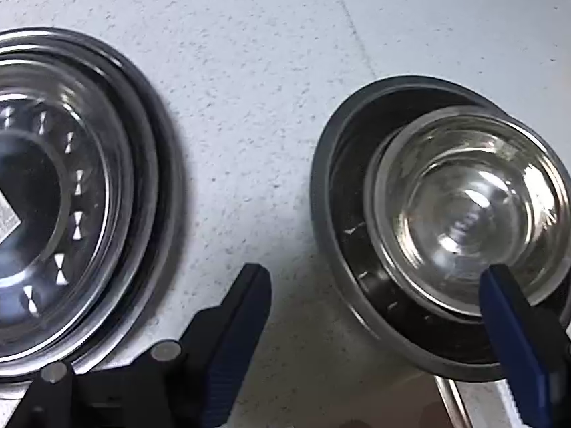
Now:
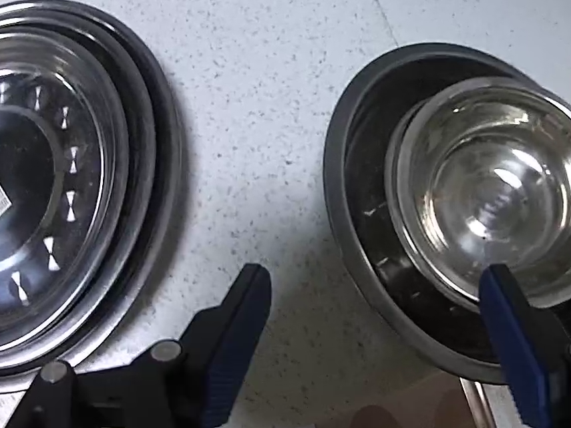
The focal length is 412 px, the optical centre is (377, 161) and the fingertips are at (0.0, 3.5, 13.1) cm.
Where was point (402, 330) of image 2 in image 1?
[384, 336]
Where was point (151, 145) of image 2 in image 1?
[154, 172]
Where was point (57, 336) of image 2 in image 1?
[67, 347]
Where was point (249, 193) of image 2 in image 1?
[241, 214]
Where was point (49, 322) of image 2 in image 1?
[59, 333]
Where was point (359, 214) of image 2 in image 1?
[341, 232]
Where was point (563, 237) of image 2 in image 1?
[528, 250]
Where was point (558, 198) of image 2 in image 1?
[523, 215]
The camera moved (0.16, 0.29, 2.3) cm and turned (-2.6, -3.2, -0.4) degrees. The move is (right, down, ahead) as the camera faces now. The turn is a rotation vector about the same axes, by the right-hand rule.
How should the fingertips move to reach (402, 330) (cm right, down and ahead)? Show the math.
In image 1: (384, 336)
Lens distortion: too large to triangulate
Depth by eye ≈ 15.4 cm
Right of the camera ≈ 1.0 cm
Down from the camera ≈ 6.8 cm
Offset = (right, down, depth) - fingertips = (1.0, 6.8, 15.4) - (0.0, 3.5, 13.1) = (1.0, 3.3, 2.3) cm
Between the fingers? no
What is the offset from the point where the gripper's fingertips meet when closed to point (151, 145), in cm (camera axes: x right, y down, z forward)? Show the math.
In image 1: (154, 172)
Lens distortion: significant, but it mostly cancels in the depth
Without the rotation = (154, 172) rotated by (2.6, 3.2, 0.4) degrees = (183, 152)
Disparity in x = 183 - 151 = 32 px
Pixels from centre = 183 - 377 = -194 px
Depth = (focal length · move right - pixels from centre · move ahead) / disparity = (412 · 0.16 - (-194) · 2.3) / 32 = (65.92 - (-446.2)) / 32 = 512.12 / 32 = 16.0 cm
Right of the camera ≈ -9.8 cm
Down from the camera ≈ -0.7 cm
Offset = (right, down, depth) - fingertips = (-9.8, -0.7, 16.0) - (0.0, 3.5, 13.1) = (-9.8, -4.2, 2.9) cm
Between the fingers? no
